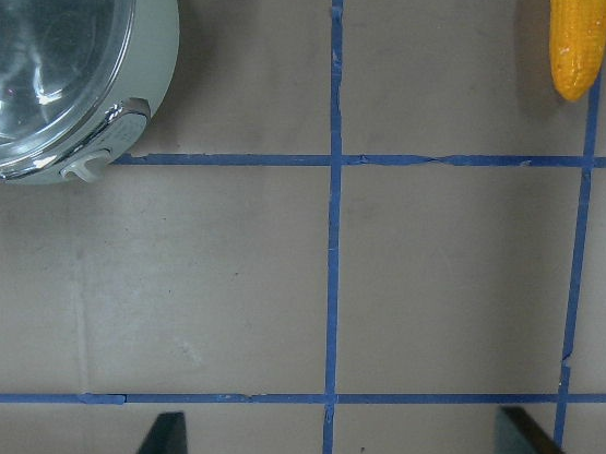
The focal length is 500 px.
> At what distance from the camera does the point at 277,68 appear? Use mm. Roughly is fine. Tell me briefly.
In this image, the depth of the point at 277,68 is roughly 456 millimeters.
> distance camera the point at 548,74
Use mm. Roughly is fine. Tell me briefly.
The camera sees the point at 548,74 at a depth of 461 millimeters.
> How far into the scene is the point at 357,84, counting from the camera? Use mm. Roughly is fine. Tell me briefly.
The point at 357,84 is at a depth of 459 millimeters.
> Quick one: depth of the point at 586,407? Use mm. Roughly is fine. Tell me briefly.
The camera sees the point at 586,407 at a depth of 512 millimeters.
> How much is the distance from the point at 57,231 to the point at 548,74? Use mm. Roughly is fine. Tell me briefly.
A string stretched from the point at 57,231 to the point at 548,74 would measure 478 millimeters.
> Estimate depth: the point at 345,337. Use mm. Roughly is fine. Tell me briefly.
The point at 345,337 lies at roughly 496 millimeters from the camera.
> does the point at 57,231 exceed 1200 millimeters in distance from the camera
No
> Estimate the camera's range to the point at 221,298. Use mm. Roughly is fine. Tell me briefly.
The range from the camera to the point at 221,298 is 489 millimeters.
